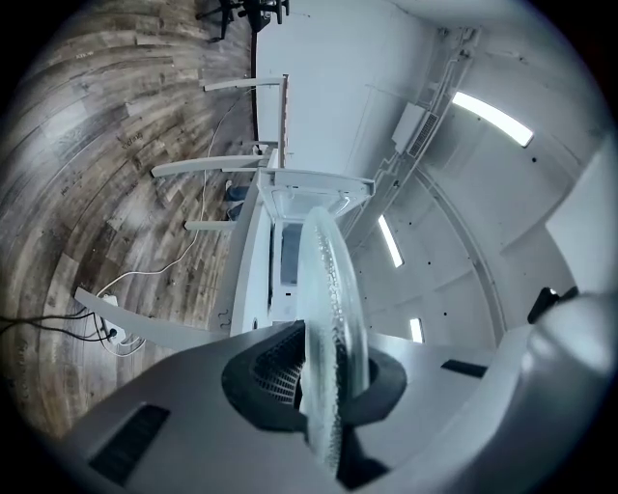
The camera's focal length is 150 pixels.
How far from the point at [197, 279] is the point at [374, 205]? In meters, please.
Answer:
Just about 3.934 meters.
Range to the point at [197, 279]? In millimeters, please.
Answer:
Around 1065 millimeters.
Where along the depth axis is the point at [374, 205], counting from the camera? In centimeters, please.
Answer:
The depth is 359.4 centimeters.
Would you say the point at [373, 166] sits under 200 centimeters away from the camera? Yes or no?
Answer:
No
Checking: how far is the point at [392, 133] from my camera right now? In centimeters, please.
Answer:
The camera is 240.1 centimeters from the point at [392, 133].
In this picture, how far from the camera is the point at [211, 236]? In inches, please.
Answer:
Estimated at 51.8 inches.
